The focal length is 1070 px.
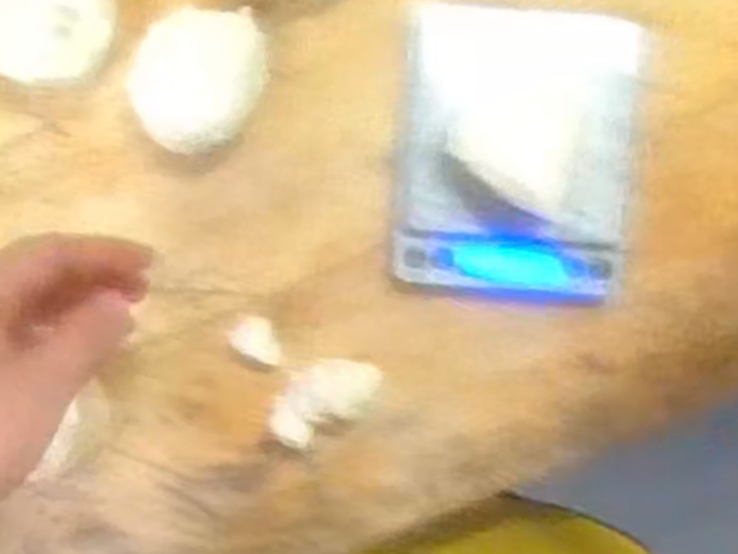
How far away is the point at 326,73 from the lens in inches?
19.89

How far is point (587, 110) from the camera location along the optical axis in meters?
0.487

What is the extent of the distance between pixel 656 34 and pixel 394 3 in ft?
0.398

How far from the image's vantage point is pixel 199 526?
51.9 cm

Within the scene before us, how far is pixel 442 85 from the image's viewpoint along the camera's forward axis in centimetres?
48.7

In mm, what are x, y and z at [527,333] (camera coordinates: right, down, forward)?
(74, 27, 513)

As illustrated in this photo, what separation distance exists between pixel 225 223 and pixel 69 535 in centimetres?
17.2

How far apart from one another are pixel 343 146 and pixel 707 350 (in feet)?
0.642

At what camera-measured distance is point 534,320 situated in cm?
51.2

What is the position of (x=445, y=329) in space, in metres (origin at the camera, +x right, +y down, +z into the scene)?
(0.036, 0.025, 0.510)

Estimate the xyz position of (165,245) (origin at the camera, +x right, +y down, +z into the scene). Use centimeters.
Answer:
(-9.6, -1.5, 50.0)

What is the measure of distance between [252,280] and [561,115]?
0.525 ft

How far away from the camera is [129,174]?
1.643ft

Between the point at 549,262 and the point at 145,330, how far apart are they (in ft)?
0.622

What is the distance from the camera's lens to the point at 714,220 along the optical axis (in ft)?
1.667

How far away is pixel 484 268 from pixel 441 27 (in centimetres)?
11.0

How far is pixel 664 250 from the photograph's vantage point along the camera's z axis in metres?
0.512

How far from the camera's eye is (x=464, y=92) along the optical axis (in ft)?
1.598
